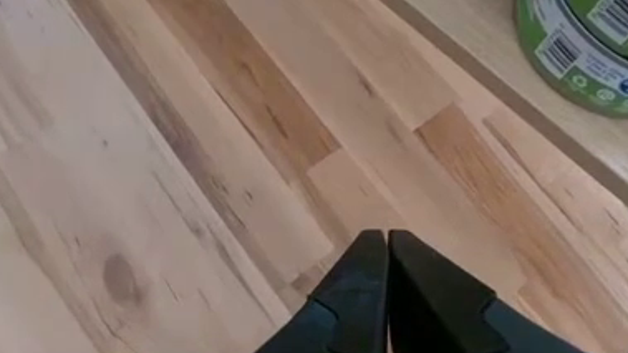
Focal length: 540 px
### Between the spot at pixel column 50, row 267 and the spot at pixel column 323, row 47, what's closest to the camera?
the spot at pixel column 50, row 267

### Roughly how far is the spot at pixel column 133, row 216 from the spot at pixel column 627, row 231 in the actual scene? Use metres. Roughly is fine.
approximately 0.31 m

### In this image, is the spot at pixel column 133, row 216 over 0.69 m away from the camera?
no

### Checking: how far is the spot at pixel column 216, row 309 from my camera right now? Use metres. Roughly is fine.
approximately 0.31 m

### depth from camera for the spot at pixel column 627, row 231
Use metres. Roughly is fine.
approximately 0.34 m

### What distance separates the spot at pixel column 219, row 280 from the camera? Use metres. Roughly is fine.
approximately 0.32 m

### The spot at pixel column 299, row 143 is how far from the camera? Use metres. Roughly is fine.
approximately 0.35 m

